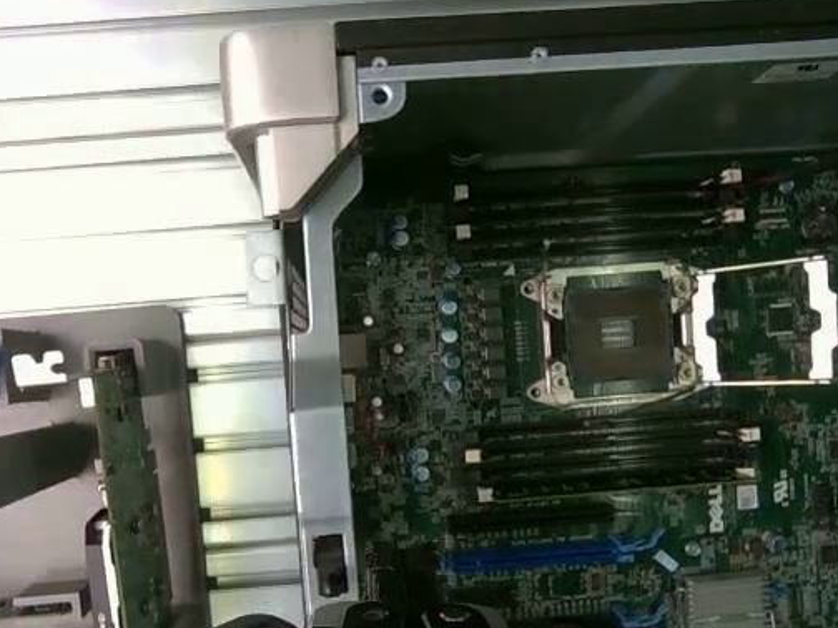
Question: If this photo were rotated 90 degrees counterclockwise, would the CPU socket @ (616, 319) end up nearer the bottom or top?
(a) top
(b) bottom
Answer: (a) top

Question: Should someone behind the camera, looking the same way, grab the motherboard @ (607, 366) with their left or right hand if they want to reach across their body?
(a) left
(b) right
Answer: (a) left

